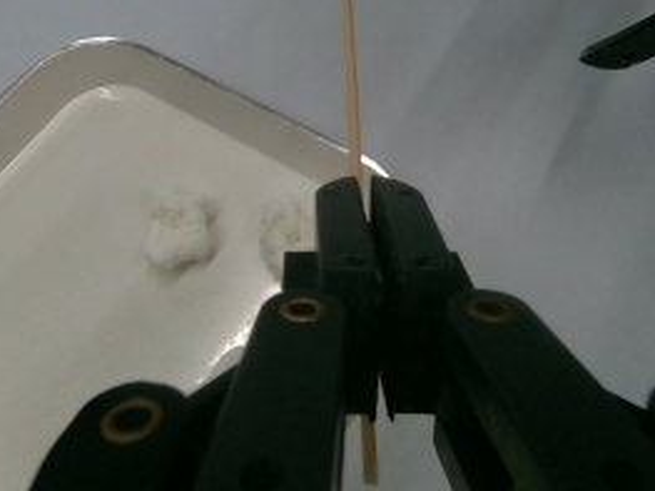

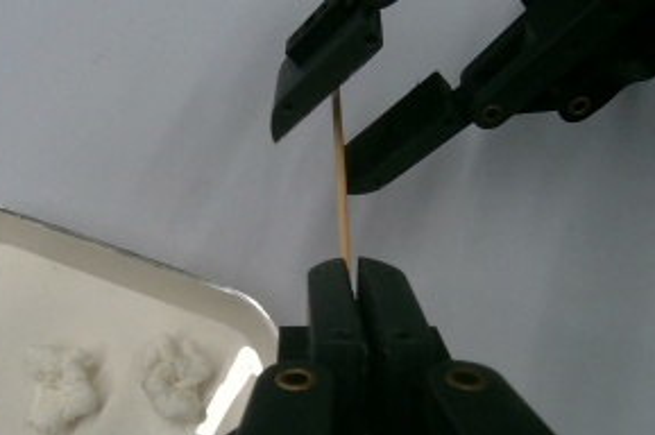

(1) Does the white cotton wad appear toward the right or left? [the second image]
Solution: left
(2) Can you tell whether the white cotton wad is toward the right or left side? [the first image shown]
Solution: left
